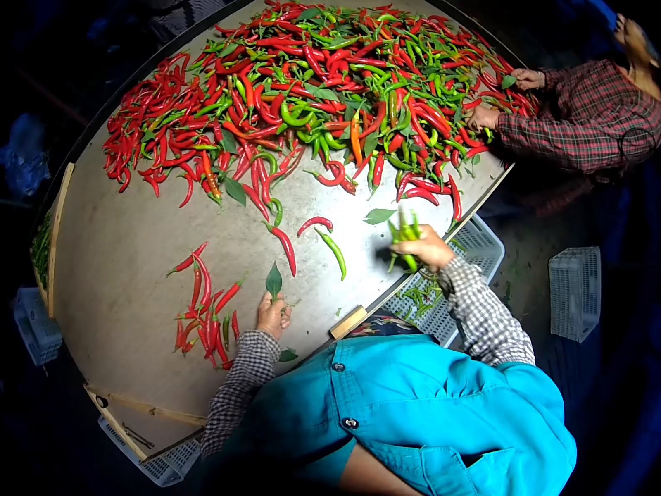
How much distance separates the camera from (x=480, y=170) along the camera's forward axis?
0.589 meters

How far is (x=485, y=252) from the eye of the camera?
1152mm

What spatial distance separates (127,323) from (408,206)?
2.888 feet

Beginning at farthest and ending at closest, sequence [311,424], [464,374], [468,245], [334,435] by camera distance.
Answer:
[468,245]
[464,374]
[311,424]
[334,435]

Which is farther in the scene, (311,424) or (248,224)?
(248,224)

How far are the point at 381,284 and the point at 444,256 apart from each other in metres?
0.207

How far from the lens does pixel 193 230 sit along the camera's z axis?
23.56 inches

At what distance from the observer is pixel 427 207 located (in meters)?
0.598

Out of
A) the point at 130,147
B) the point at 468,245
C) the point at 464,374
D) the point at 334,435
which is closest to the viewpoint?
the point at 334,435

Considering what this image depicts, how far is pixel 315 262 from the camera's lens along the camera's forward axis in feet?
1.947

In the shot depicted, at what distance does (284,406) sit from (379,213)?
47.5cm

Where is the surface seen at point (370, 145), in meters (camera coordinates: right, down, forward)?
(0.094, -0.237, 0.554)

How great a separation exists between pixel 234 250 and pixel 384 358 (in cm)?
45.2

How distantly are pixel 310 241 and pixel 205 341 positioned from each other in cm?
36.8

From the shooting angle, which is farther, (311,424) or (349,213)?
(349,213)

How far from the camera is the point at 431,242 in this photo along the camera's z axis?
1.374 feet

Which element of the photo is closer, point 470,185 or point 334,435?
point 334,435

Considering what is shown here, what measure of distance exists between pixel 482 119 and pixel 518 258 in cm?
130.2

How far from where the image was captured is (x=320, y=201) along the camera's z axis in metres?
0.607

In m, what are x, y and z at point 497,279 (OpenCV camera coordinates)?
(1.038, 0.189, 1.325)

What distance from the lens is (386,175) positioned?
0.603m

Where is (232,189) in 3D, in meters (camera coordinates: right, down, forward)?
(-0.246, -0.149, 0.594)

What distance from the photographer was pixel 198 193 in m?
0.604
